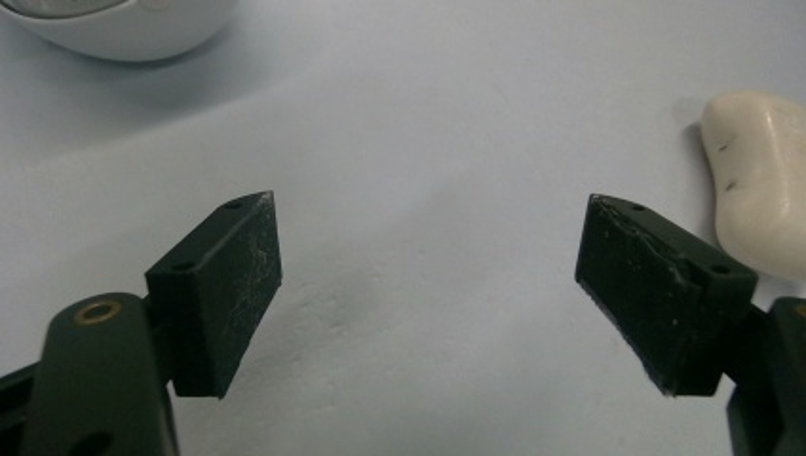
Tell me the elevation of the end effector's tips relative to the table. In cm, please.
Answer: 4.7
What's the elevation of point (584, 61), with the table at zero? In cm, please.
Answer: 0.0
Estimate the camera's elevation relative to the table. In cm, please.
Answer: 14.0
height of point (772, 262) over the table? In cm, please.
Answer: 1.8
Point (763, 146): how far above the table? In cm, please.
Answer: 2.7
